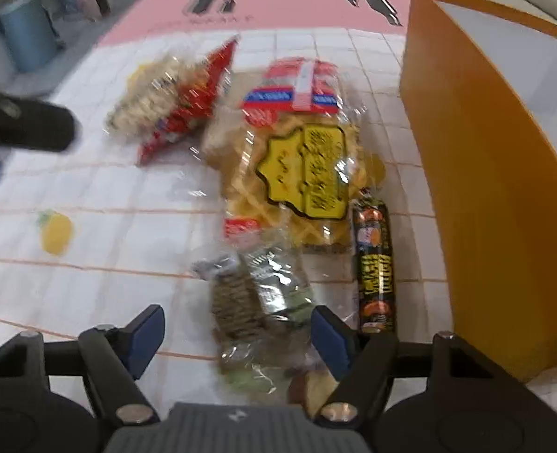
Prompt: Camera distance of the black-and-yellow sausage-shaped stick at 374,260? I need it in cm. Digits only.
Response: 16.4

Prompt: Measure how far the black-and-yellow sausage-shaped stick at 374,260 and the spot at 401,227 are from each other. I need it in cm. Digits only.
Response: 6.1

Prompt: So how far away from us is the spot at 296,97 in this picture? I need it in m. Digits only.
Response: 0.206

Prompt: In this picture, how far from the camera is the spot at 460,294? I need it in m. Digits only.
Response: 0.176

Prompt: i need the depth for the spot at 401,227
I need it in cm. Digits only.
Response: 21.4

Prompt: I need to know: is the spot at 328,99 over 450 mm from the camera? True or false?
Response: False

